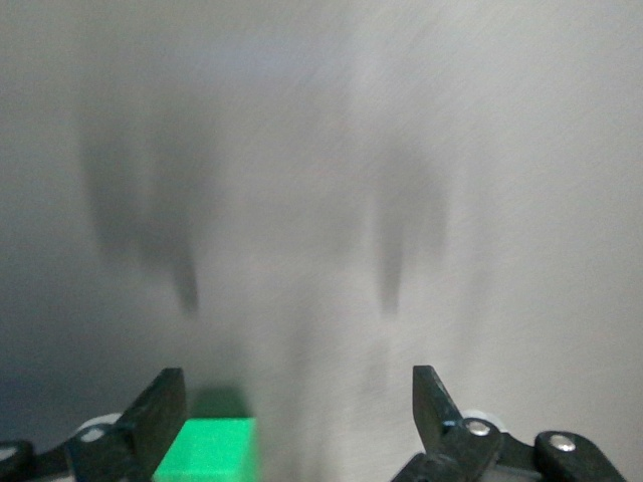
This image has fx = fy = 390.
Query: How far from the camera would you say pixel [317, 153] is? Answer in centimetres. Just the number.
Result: 16.7
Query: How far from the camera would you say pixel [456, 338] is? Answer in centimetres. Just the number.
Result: 18.3
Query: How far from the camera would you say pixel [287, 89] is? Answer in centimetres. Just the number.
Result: 16.2
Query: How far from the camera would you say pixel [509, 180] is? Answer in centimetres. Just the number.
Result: 16.8
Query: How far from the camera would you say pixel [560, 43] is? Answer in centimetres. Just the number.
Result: 15.6
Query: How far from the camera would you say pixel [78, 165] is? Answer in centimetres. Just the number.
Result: 16.9
